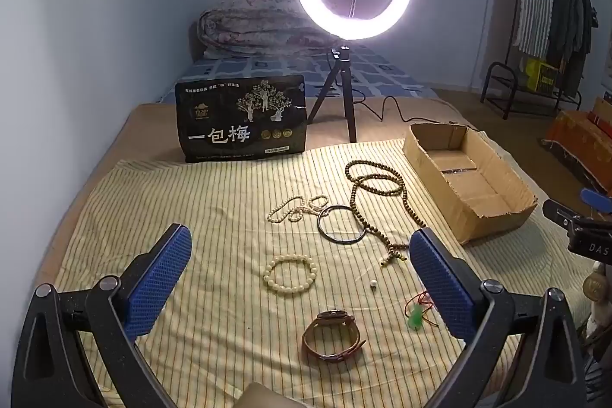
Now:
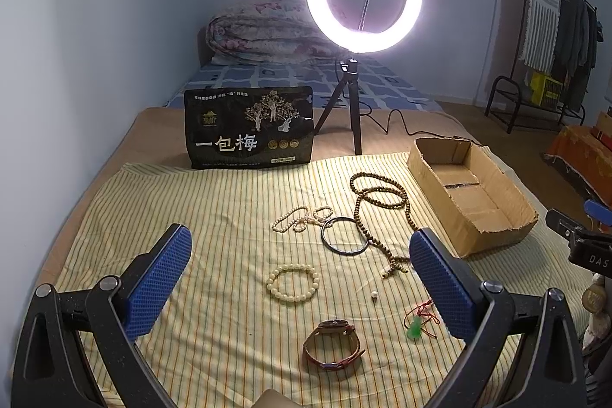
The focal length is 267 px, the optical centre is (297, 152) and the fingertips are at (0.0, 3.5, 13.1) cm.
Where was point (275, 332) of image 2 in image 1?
[273, 325]
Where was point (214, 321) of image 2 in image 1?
[211, 315]
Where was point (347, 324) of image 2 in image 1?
[346, 314]
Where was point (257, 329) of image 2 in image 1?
[255, 322]
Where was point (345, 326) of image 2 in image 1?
[344, 316]
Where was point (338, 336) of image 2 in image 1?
[337, 327]
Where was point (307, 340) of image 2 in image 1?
[305, 332]
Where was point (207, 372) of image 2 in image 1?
[206, 368]
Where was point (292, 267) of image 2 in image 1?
[288, 258]
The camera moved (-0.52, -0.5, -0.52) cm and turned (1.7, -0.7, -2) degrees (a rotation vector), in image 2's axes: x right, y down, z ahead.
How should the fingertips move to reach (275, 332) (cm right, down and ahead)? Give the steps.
Match in image 1: (273, 325)
Lens distortion: too large to triangulate
Depth ≈ 24.1 cm
Right of the camera ≈ -2.5 cm
Down from the camera ≈ 19.5 cm
From the fingertips = (right, down, depth) - fingertips = (-2.5, 19.5, 24.1) - (0.0, 3.5, 13.1) = (-2.5, 16.0, 11.0) cm
Between the fingers? no
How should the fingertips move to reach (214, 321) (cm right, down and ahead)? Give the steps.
Match in image 1: (211, 315)
Lens distortion: too large to triangulate
Depth ≈ 24.5 cm
Right of the camera ≈ -9.4 cm
Down from the camera ≈ 18.9 cm
From the fingertips = (right, down, depth) - fingertips = (-9.4, 18.9, 24.5) - (0.0, 3.5, 13.1) = (-9.4, 15.4, 11.4) cm
Between the fingers? no
